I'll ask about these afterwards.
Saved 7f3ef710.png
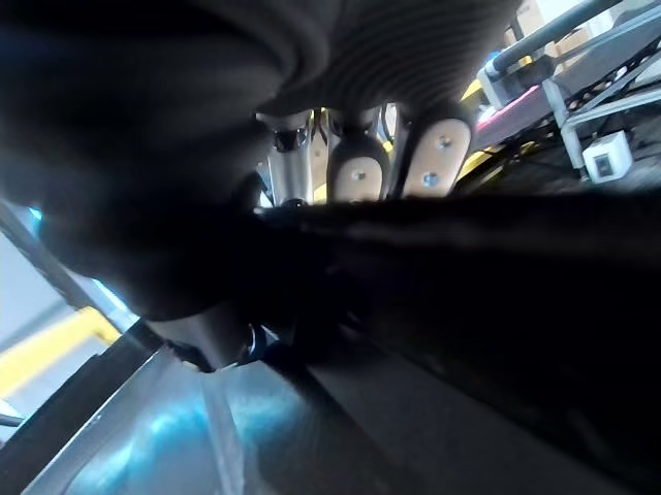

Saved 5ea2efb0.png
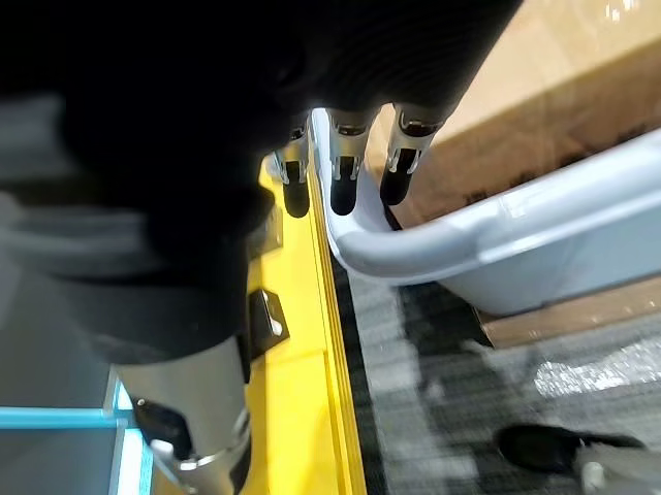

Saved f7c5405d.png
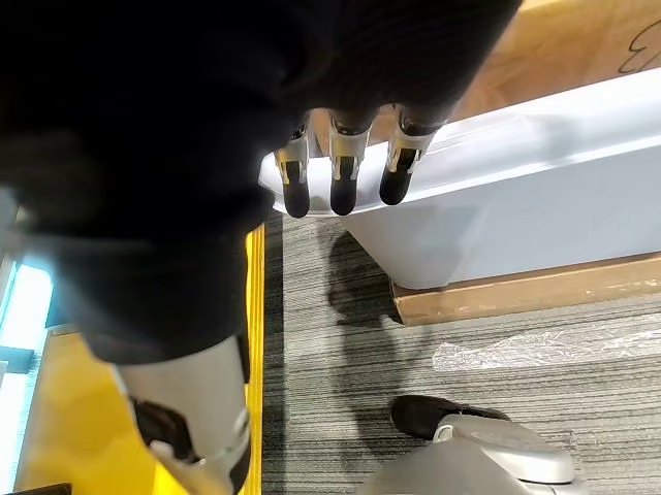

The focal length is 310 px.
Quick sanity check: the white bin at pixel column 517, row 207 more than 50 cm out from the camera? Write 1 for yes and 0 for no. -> 0
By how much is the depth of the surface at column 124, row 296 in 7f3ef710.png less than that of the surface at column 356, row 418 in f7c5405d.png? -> 49.6 cm
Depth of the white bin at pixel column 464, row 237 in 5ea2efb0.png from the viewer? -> 17.3 cm
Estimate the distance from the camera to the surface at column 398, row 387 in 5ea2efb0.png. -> 62.2 cm
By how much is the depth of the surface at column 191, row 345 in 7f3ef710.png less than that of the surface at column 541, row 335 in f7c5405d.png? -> 43.9 cm
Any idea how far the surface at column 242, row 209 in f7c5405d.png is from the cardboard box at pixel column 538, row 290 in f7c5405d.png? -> 50.7 cm
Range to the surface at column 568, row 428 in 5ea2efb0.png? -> 47.0 cm
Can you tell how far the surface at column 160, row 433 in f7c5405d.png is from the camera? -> 7.3 cm
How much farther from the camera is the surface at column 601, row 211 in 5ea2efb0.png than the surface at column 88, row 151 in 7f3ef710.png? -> 10.4 cm
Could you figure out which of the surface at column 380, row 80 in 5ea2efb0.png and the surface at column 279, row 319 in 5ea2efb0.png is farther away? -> the surface at column 279, row 319 in 5ea2efb0.png
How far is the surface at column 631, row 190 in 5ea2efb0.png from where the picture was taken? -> 13.6 cm
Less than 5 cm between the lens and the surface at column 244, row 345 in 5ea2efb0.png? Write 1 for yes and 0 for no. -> 0
